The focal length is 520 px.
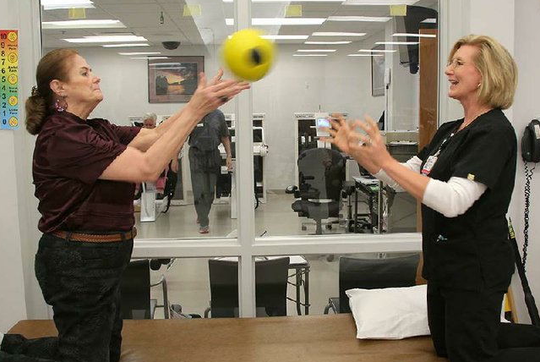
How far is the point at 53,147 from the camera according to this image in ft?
6.19

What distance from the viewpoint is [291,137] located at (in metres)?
3.15

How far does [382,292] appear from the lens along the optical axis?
104 inches

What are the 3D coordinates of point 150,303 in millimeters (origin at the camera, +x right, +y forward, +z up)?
(-692, 3023, -710)

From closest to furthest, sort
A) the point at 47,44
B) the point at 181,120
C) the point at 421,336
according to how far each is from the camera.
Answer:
the point at 181,120
the point at 421,336
the point at 47,44

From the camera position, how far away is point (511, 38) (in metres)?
2.74

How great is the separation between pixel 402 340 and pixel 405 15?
71.6 inches

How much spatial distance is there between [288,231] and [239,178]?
441 mm

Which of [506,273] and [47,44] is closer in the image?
[506,273]

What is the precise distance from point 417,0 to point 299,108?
90 cm

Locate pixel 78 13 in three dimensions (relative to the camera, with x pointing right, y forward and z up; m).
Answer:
(-1.09, 3.00, 0.95)

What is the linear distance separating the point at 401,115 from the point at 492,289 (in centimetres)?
147

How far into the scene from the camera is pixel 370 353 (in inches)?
89.0

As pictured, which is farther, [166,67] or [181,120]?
[166,67]

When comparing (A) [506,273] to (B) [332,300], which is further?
(B) [332,300]

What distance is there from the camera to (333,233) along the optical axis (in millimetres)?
3109

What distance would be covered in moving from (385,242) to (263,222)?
72 cm

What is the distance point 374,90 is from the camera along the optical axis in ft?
10.2

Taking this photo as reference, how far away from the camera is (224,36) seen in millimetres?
2980

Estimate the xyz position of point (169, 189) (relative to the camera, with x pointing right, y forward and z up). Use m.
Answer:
(-0.60, 3.14, -0.05)

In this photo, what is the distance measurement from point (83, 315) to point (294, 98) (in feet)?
5.66

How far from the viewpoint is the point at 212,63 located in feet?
9.99

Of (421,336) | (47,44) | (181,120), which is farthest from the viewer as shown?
(47,44)
